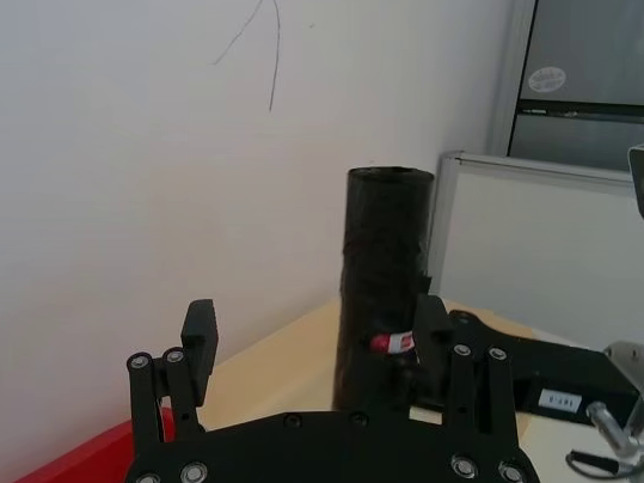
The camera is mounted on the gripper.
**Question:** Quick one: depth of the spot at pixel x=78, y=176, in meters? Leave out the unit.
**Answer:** 0.319

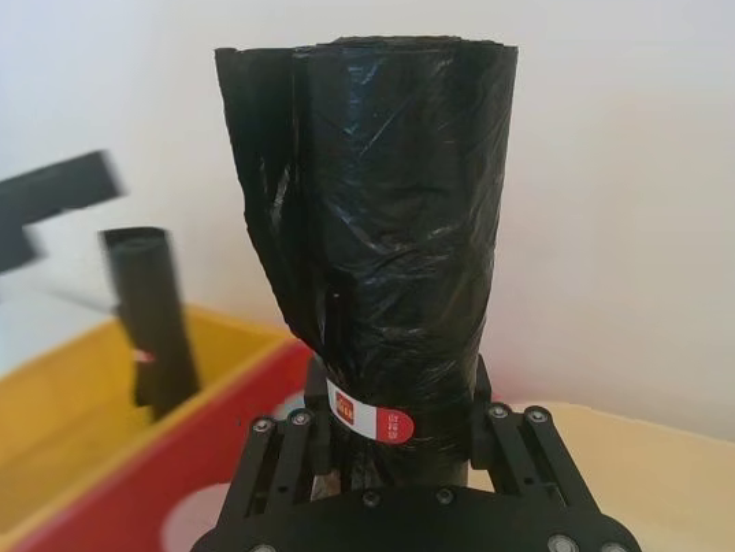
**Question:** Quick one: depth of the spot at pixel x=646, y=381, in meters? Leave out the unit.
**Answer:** 0.339

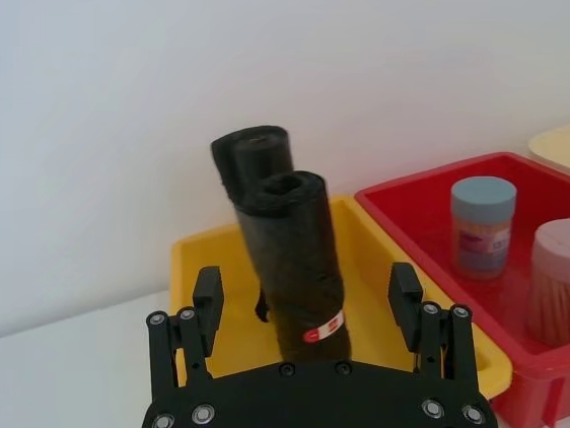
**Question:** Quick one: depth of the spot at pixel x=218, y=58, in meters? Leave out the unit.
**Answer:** 0.347

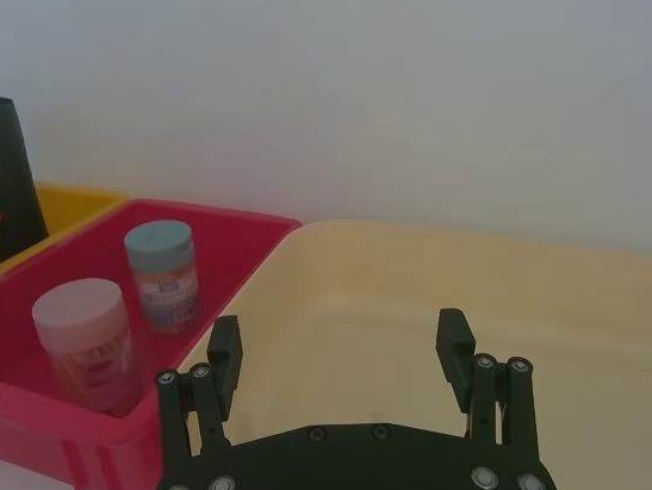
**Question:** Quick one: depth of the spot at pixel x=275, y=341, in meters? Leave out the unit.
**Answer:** 0.357

